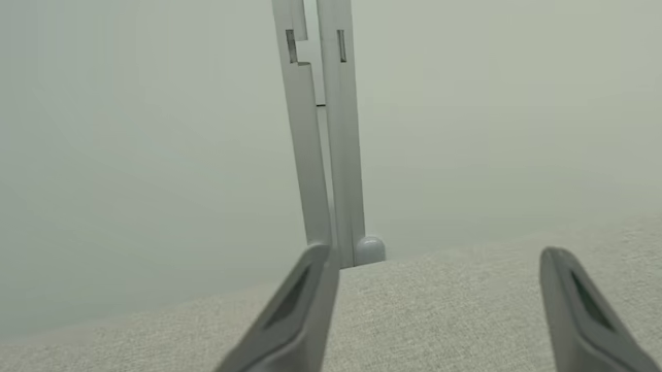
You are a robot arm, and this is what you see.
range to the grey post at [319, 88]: 602 mm
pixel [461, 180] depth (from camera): 668 mm
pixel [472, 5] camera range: 589 mm
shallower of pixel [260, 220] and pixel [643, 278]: pixel [643, 278]
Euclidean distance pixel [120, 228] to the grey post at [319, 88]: 277 mm
